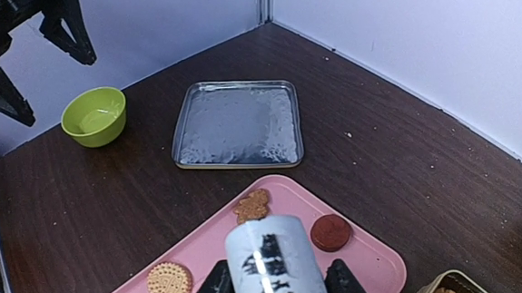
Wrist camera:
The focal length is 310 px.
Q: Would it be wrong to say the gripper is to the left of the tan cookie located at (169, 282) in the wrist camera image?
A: Yes
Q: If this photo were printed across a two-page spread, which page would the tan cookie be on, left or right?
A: Left
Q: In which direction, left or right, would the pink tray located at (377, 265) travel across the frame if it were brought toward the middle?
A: Left
